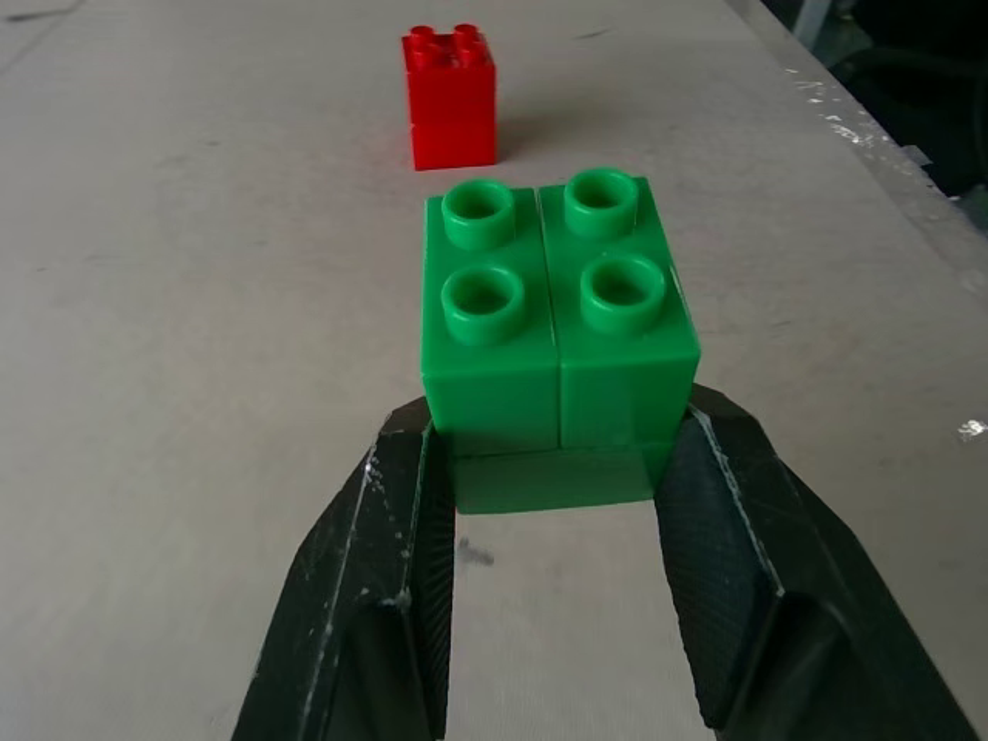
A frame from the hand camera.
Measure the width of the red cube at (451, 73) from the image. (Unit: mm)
29
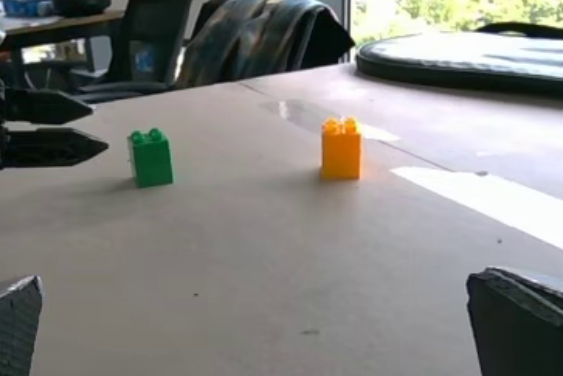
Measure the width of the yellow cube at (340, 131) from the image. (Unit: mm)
30
